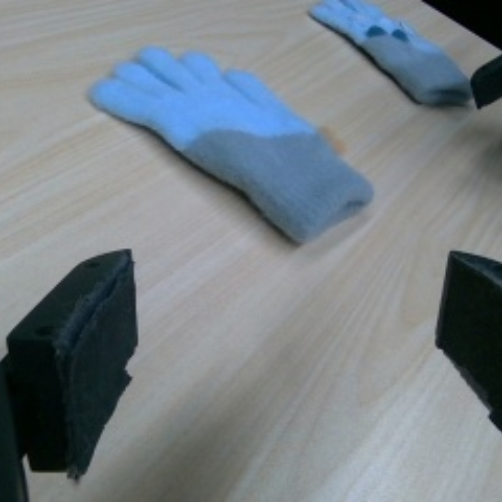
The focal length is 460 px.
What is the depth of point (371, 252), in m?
0.20
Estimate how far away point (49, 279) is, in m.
0.15
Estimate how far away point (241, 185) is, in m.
0.19
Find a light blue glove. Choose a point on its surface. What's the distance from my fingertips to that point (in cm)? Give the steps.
Where the fingertips would meet: at (287, 281), depth ≈ 11.4 cm
Light blue glove: at (208, 107), depth ≈ 21.4 cm
Forward = object depth - fingertip depth = 21.4 - 11.4 = 10.0 cm
Right of the fingertips ≈ -2.9 cm
Down from the fingertips ≈ -7.5 cm
Distance = √(forward² + right² + down²) = √(10.0² + (-2.9)² + (-7.5)²) = 12.8 cm
